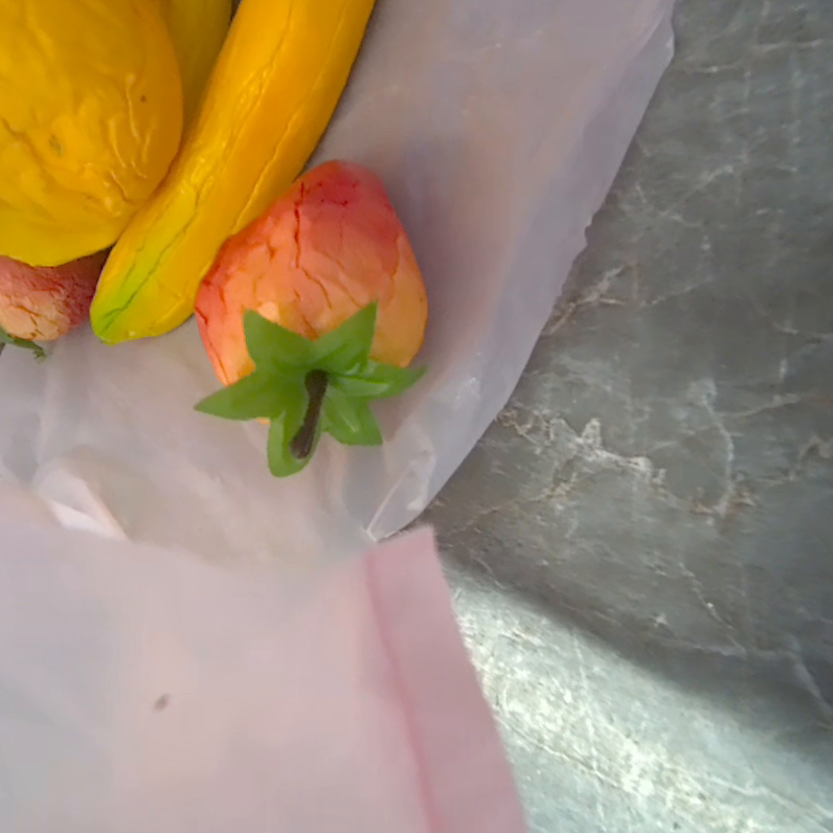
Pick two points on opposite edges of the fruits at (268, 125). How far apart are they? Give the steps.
Real span: about 3.1 cm
Edge pixels: (204, 97), (315, 147)
Span in the image = sqrt((315 - 204)^2 + (147 - 97)^2) = 122 px
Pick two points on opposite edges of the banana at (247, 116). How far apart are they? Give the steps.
Real span: about 3.2 cm
Edge pixels: (204, 97), (315, 147)
Span in the image = sqrt((315 - 204)^2 + (147 - 97)^2) = 122 px
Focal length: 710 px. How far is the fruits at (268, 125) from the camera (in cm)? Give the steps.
Depth = focal length * real span / span in the image = 710 * 3.1 / 122 = 18.0 cm
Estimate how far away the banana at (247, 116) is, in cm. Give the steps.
Depth = focal length * real span / span in the image = 710 * 3.2 / 122 = 18.6 cm
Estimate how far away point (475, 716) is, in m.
0.18
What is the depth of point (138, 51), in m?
0.18
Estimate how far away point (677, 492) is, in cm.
15.2
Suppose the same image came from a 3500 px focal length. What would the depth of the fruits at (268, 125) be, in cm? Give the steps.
Depth = focal length * real span / span in the image = 3500 * 3.1 / 122 = 88.9 cm
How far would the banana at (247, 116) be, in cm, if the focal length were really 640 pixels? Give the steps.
Depth = focal length * real span / span in the image = 640 * 3.2 / 122 = 16.8 cm
